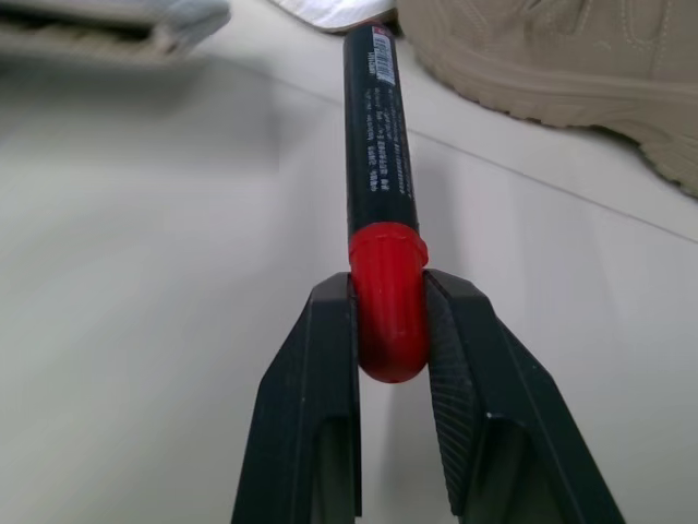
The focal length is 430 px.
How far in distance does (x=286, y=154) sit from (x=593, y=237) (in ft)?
0.464

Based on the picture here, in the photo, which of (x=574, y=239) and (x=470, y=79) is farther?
(x=470, y=79)

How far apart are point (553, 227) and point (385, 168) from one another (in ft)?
0.361

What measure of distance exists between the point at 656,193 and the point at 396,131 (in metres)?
0.168

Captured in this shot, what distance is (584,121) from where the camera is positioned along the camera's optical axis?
0.238 meters

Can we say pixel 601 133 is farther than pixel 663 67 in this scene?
Yes

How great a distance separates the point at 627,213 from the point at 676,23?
8.2cm

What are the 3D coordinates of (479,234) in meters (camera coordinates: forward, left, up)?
(0.178, -0.056, 0.011)

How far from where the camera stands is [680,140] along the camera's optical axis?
20.6cm

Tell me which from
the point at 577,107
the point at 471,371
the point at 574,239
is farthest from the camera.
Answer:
the point at 577,107

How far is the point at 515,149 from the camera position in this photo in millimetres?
230

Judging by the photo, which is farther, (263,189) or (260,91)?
(260,91)

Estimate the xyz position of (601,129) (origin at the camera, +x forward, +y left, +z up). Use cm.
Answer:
(25.1, -15.1, 7.6)

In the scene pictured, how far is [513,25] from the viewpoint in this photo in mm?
232

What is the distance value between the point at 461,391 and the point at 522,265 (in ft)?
0.375

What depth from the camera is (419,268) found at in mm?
94

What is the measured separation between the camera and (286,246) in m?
0.160

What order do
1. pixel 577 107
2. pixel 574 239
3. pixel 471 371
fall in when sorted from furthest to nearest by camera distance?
pixel 577 107 > pixel 574 239 > pixel 471 371

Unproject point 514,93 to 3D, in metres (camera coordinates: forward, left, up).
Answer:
(0.245, -0.097, 0.095)

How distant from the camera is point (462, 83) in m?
0.260

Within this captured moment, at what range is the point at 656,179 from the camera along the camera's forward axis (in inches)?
8.68

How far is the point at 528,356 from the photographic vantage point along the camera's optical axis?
67 mm
